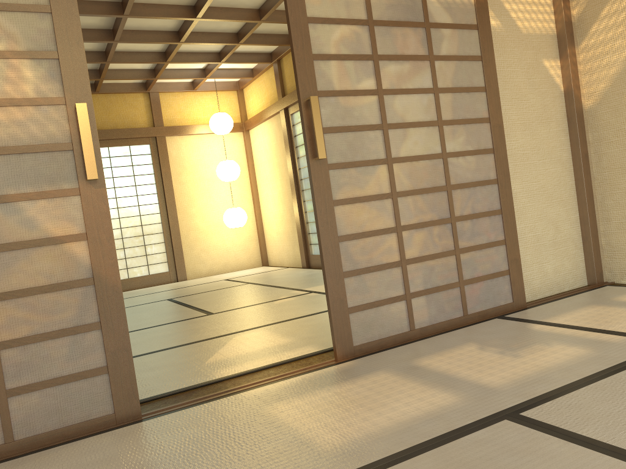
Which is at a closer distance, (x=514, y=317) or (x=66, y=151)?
(x=66, y=151)

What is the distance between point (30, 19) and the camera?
209 cm

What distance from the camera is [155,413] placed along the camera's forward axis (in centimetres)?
225

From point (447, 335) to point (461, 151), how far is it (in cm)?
104

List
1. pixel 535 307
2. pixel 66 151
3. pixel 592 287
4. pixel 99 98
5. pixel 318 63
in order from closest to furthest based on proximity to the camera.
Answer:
pixel 66 151 → pixel 318 63 → pixel 535 307 → pixel 592 287 → pixel 99 98

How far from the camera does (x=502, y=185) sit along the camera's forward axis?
3190 millimetres

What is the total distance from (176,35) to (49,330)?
4.95 metres

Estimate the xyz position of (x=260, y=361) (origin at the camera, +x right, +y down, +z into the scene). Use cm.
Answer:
(-27, 67, 284)

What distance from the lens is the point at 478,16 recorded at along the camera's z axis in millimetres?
3144

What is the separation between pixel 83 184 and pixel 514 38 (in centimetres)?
274

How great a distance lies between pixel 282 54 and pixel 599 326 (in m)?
5.70

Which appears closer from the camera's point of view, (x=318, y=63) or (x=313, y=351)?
(x=318, y=63)

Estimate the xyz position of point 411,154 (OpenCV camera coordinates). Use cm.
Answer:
(53, -43, 291)

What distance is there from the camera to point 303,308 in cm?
428

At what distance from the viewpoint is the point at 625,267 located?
3529 millimetres

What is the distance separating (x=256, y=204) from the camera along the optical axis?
348 inches

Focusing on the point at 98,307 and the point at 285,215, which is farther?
the point at 285,215

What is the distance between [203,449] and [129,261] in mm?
6620

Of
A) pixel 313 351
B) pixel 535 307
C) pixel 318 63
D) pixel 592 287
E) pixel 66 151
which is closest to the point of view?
pixel 66 151

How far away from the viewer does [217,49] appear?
7078 millimetres

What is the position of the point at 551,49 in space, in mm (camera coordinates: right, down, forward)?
(1578, -1222, 3584)

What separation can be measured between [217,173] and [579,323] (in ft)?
20.2

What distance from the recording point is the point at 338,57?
8.90 ft
